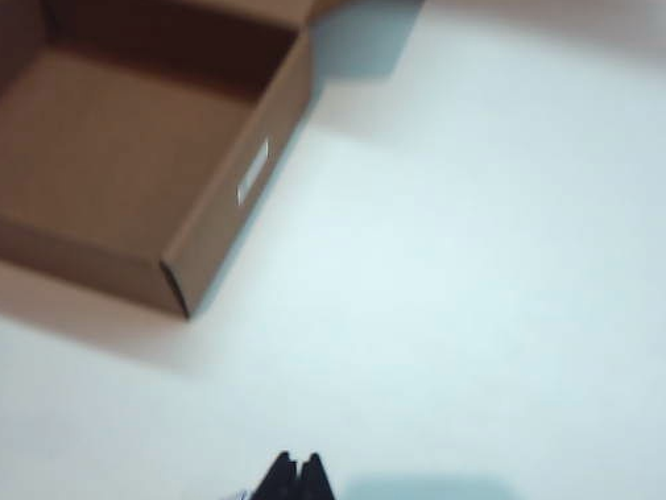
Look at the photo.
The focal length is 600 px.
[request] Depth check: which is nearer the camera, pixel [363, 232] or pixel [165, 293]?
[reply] pixel [165, 293]
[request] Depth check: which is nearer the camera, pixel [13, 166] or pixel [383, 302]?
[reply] pixel [383, 302]
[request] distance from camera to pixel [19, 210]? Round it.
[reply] 15 in
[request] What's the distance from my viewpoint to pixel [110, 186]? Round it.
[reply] 15 in
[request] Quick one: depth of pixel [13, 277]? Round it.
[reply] 14 in
